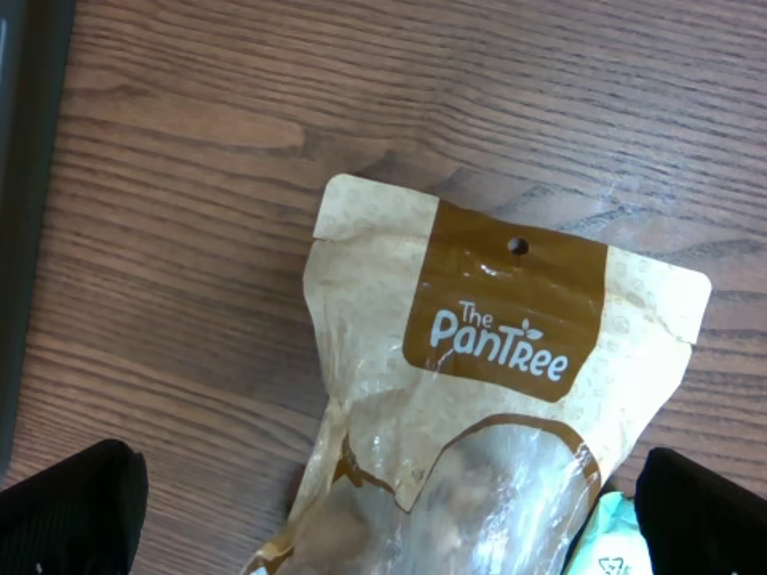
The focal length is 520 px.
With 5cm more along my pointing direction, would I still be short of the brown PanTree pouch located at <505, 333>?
yes

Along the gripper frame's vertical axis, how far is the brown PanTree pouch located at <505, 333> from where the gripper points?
down: 2.2cm

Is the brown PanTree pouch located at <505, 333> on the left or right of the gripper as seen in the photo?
right

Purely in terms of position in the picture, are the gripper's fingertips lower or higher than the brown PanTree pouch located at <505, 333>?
lower

